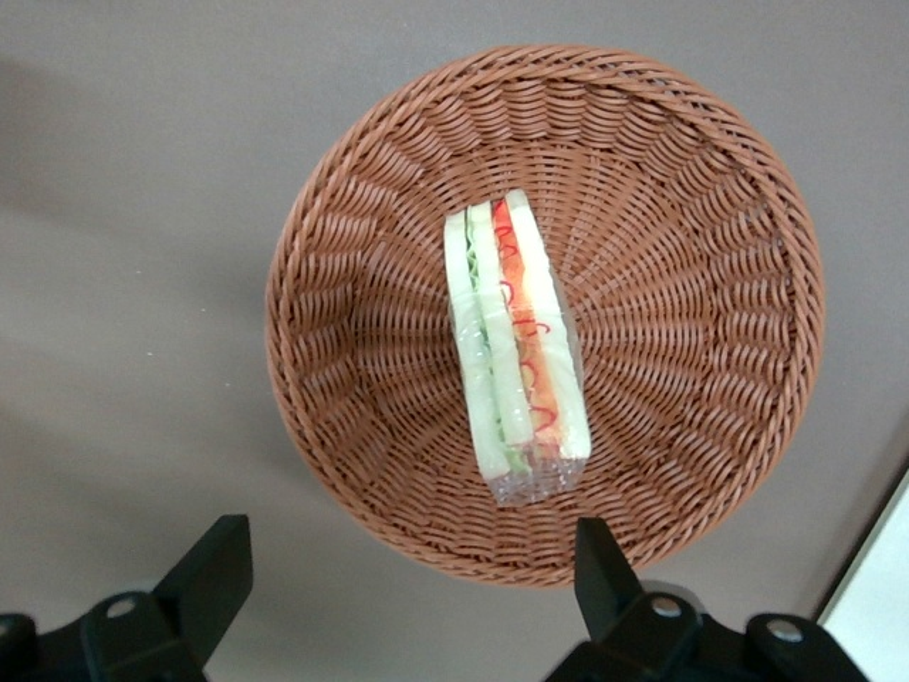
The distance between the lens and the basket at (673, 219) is 314 mm.
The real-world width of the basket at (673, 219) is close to 288 mm.
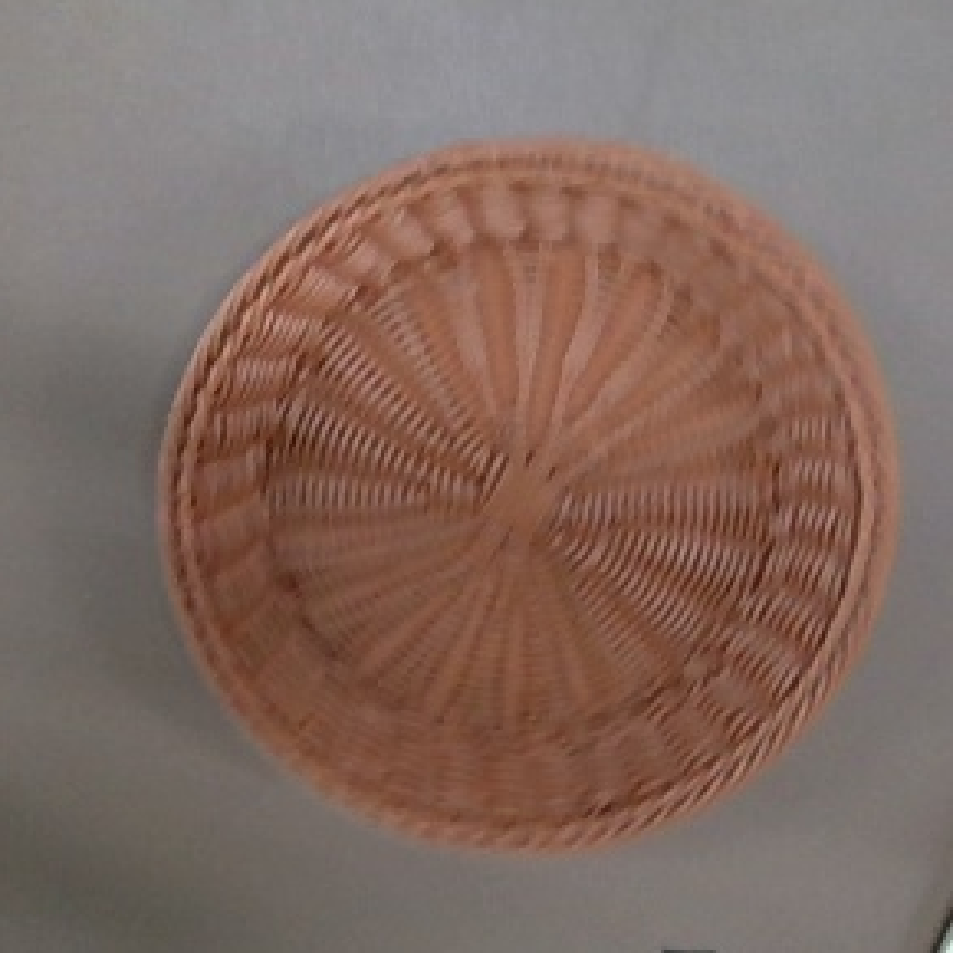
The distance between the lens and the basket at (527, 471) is 545 mm.
